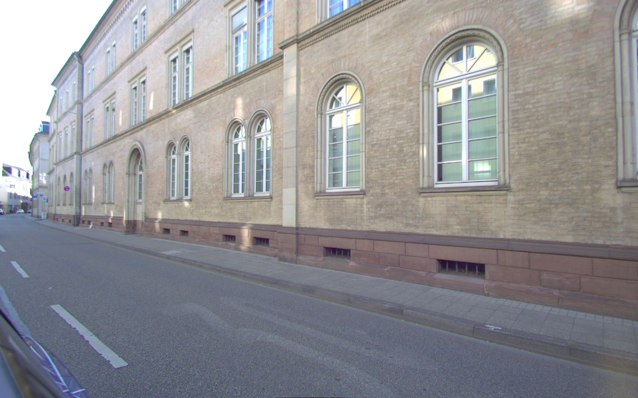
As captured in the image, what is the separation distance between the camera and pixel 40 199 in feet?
171

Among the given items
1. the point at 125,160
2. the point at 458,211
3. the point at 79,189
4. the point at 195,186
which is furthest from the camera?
the point at 79,189

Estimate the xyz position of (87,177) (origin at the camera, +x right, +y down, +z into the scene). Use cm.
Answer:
(-1844, -162, 2700)

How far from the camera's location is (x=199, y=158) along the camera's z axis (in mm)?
13419

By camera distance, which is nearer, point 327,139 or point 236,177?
point 327,139

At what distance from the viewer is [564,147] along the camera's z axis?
494 centimetres

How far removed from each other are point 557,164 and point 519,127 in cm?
79

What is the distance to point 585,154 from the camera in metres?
4.76

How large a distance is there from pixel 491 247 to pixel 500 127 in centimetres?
228

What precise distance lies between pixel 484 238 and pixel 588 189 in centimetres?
158

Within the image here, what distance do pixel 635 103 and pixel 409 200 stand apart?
137 inches

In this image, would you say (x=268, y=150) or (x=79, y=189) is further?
(x=79, y=189)

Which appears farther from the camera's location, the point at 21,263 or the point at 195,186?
the point at 195,186

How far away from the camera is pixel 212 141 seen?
41.7ft

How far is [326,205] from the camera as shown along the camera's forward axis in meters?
8.17

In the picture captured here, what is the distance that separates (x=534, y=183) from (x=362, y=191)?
3230 mm

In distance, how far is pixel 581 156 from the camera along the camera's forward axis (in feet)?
15.7

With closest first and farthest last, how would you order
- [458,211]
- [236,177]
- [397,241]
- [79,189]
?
[458,211], [397,241], [236,177], [79,189]

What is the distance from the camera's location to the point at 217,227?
39.7 ft

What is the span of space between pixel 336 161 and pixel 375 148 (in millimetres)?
1806

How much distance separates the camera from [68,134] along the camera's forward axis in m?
30.0

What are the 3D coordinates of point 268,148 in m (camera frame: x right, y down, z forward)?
(-1.50, -1.59, 10.95)

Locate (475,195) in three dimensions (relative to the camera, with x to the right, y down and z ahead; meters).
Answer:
(2.81, -0.04, 5.79)
